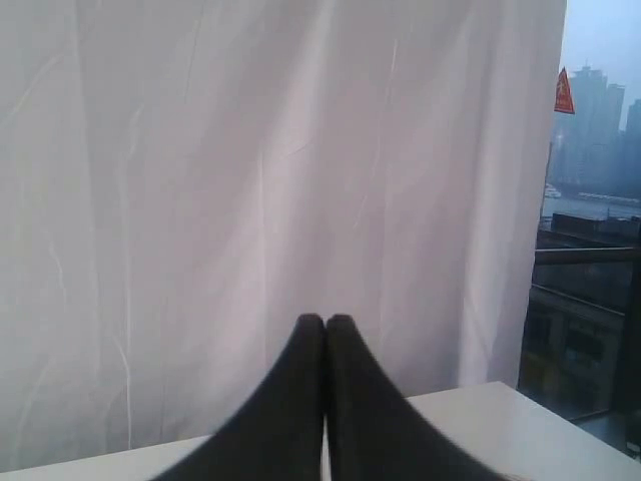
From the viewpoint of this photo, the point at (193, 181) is 66.3 cm away.
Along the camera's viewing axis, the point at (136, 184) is 63.3 cm out.
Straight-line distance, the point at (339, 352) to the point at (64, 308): 63.7 cm.
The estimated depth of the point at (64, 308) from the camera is 63.3 cm.
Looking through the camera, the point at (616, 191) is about 213.1 cm away.
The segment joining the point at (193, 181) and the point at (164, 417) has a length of 36.2 cm.
